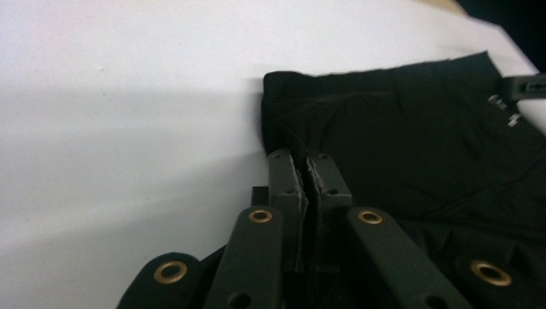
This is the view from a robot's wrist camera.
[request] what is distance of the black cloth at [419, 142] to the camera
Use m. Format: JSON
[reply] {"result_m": 0.200}
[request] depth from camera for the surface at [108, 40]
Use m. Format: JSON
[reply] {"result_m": 0.116}
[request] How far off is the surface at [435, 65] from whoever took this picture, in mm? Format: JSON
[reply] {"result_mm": 255}
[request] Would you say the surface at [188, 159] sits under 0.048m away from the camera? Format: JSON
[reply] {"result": false}
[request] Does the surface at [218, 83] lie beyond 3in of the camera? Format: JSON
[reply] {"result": true}
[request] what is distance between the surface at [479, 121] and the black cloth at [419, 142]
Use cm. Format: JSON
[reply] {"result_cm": 9.5}
